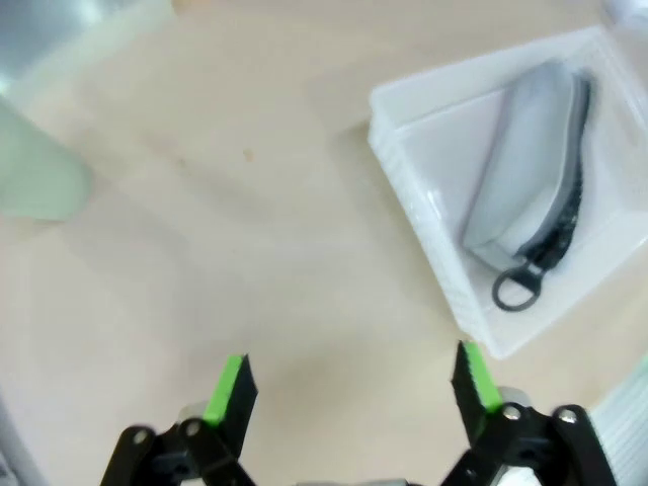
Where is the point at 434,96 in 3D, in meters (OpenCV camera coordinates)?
(0.097, -0.133, 0.292)

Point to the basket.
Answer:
(425, 243)

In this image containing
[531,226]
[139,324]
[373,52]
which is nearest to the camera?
[531,226]

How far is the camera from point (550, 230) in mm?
269

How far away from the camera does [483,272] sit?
1.053 ft

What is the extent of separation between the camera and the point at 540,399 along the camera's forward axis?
323 mm

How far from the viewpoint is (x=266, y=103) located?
31.4cm

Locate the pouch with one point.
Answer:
(521, 187)

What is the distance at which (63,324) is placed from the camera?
28.3 centimetres

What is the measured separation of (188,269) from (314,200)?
12.3cm

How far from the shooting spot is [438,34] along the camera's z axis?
333mm

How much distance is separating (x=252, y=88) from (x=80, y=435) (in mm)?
383

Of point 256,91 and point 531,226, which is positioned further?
point 256,91

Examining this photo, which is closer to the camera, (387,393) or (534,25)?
(387,393)

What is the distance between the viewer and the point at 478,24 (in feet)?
1.113

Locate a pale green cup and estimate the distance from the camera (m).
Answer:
(35, 172), 0.203 m

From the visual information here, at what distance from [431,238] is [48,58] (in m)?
0.458

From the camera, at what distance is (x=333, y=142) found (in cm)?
31.6

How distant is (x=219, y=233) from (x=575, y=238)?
362 millimetres

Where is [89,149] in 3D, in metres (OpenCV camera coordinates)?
(-0.228, -0.096, 0.297)
